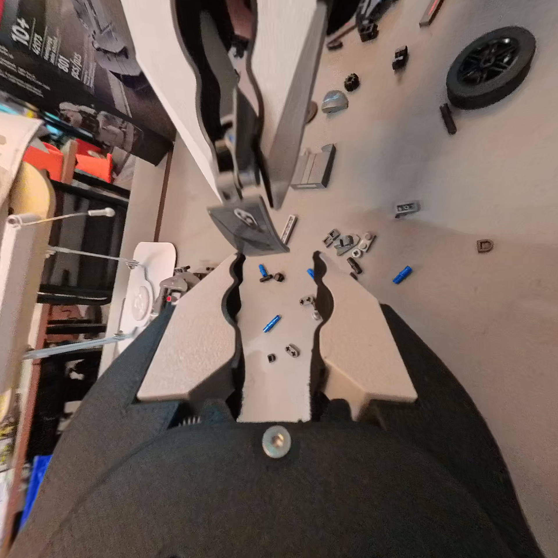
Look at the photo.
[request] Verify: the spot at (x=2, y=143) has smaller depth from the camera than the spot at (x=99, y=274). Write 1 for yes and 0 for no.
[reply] 1
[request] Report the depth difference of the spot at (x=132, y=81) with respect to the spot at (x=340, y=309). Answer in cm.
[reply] 28.5cm
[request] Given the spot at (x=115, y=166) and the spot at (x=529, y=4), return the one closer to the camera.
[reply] The spot at (x=529, y=4)
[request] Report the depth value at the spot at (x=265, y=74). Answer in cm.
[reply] 7.8cm
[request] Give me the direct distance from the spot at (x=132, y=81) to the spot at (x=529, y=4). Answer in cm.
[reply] 47.6cm
